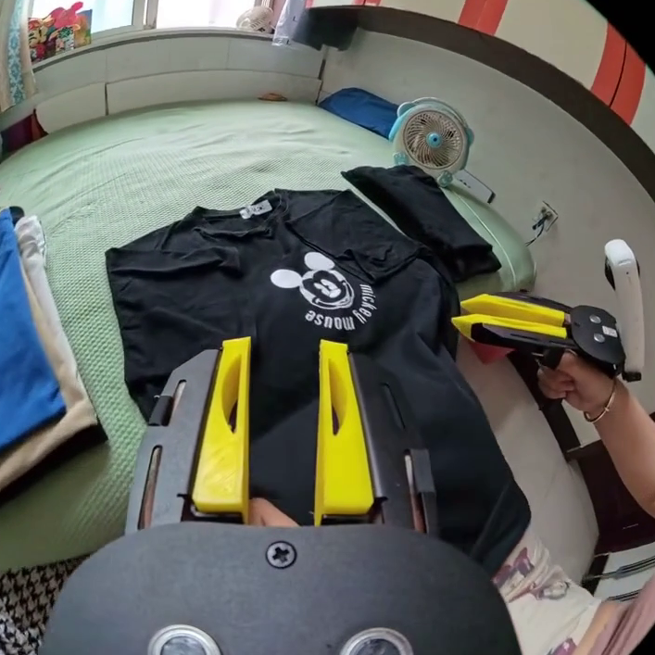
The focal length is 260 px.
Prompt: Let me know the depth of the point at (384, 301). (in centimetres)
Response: roughly 39.5 centimetres

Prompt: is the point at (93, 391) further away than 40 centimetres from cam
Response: no

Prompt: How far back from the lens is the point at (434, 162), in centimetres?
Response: roughly 78.1 centimetres

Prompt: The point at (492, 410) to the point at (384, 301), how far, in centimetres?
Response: roughly 95.1 centimetres

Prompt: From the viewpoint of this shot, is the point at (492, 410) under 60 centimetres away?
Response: no

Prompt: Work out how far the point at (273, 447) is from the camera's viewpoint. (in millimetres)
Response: roughly 243 millimetres

